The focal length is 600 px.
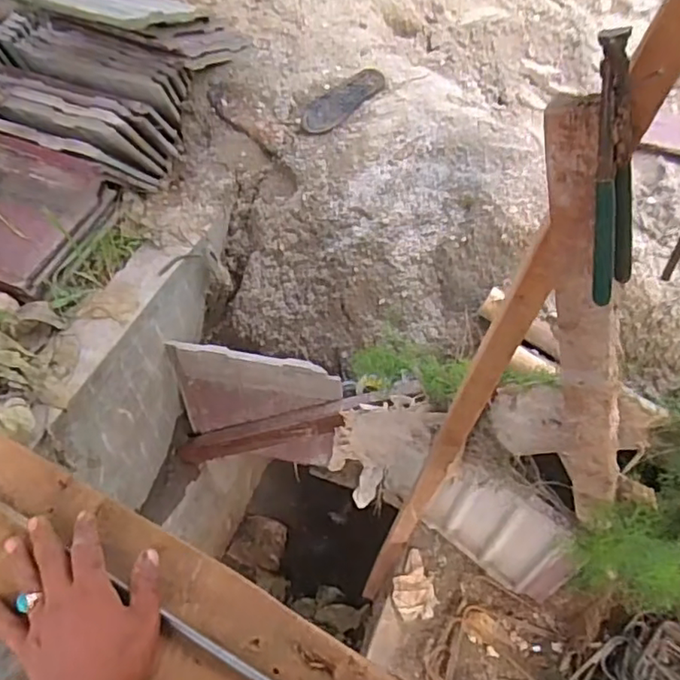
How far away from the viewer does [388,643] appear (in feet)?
4.049

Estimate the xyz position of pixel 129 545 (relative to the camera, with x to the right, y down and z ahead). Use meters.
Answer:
(-0.175, 0.171, 0.495)

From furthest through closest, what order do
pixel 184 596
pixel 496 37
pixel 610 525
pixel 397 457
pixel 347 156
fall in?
pixel 496 37
pixel 347 156
pixel 397 457
pixel 610 525
pixel 184 596

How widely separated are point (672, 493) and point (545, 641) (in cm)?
48.2

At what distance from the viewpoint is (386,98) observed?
1.436 meters

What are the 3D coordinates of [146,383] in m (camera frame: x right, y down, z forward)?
(-0.421, 0.094, 1.298)

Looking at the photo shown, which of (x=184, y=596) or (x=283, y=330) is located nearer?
(x=184, y=596)

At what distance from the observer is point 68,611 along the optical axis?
0.437 meters

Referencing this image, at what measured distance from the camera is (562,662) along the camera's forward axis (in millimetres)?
1194

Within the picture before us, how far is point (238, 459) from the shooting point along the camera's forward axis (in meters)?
1.730

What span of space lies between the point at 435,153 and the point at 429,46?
23.05 inches

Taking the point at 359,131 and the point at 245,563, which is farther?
the point at 245,563

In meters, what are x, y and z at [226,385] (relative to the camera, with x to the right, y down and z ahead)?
(-0.260, 0.105, 1.372)

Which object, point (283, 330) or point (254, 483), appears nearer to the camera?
point (283, 330)

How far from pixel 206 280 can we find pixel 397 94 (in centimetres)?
64.1

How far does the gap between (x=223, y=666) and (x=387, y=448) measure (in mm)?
800

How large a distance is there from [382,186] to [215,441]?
2.386 feet

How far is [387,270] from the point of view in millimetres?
1272

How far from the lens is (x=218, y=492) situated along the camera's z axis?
1679 mm

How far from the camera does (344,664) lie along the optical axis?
0.452 m

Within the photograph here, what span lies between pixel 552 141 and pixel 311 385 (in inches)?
33.34

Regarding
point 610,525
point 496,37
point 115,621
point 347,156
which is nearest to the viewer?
point 115,621

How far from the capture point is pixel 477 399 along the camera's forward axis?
88.0 cm
